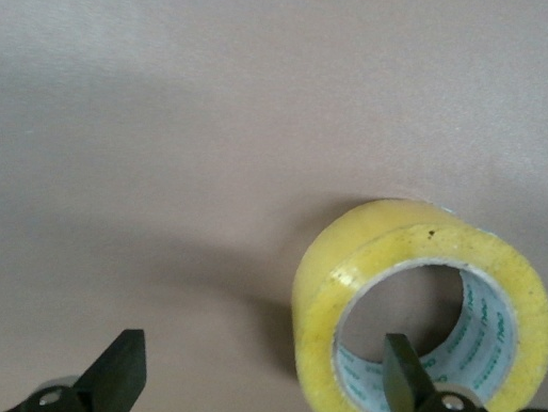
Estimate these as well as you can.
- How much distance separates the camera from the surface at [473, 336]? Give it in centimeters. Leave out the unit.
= 19.6
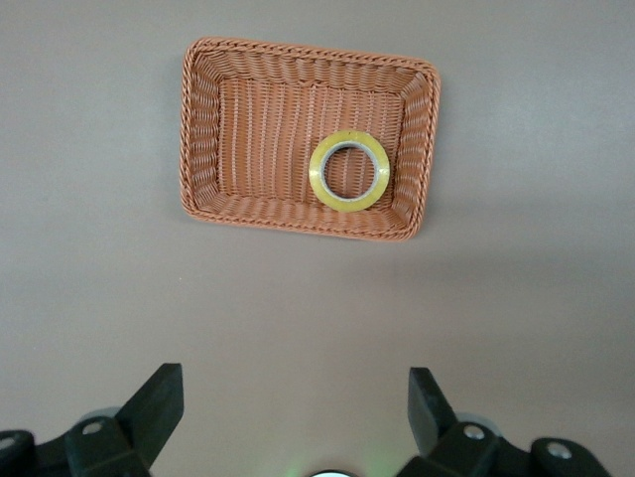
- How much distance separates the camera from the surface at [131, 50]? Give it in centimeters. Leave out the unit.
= 56.6
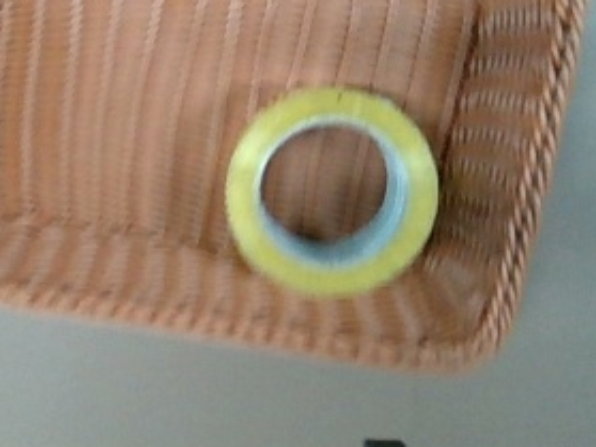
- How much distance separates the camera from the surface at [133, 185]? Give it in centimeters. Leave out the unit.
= 49.4
